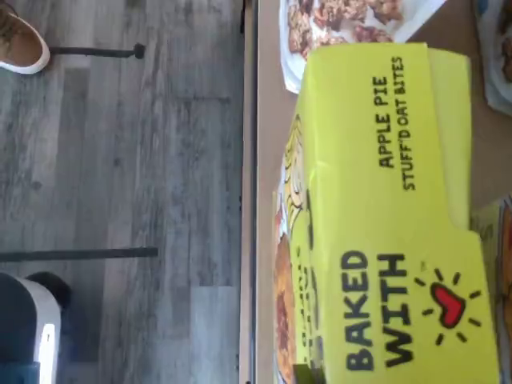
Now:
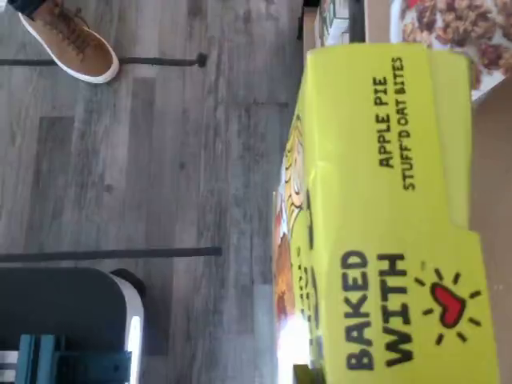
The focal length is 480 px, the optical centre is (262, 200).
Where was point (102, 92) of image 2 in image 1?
[31, 83]
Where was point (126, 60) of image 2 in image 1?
[58, 50]
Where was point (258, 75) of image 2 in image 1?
[198, 69]
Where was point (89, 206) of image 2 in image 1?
[14, 204]
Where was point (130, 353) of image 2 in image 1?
[39, 363]
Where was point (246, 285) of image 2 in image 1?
[183, 286]
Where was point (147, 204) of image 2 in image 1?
[78, 202]
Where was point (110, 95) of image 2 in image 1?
[39, 87]
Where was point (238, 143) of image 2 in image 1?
[177, 139]
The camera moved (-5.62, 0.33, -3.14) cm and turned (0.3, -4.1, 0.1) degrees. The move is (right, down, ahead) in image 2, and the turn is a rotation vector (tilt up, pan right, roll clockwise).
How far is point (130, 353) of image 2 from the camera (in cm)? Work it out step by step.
Same point in image 1: (39, 363)
Lens distortion: small
Corrected for the turn = (39, 363) rotated by (-0.3, 4.1, -0.1) degrees = (79, 361)
Shift in x = 79 - 130 = -51 px
Pixels from centre = 79 - 262 = -183 px
Depth = (focal length * move right - pixels from centre * move ahead) / shift = (480 * (-5.62) - (-183) * (-3.14)) / (-51) = (-2697.6 - 574.62) / (-51) = -3272.22 / (-51) = 64.2 cm
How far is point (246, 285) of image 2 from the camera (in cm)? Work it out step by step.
Same point in image 1: (183, 286)
Lens distortion: small
Corrected for the turn = (183, 286) rotated by (-0.3, 4.1, -0.1) degrees = (218, 288)
Shift in x = 218 - 246 = -28 px
Pixels from centre = 218 - 262 = -44 px
Depth = (focal length * move right - pixels from centre * move ahead) / shift = (480 * (-5.62) - (-44) * (-3.14)) / (-28) = (-2697.6 - 138.16) / (-28) = -2835.76 / (-28) = 101.3 cm
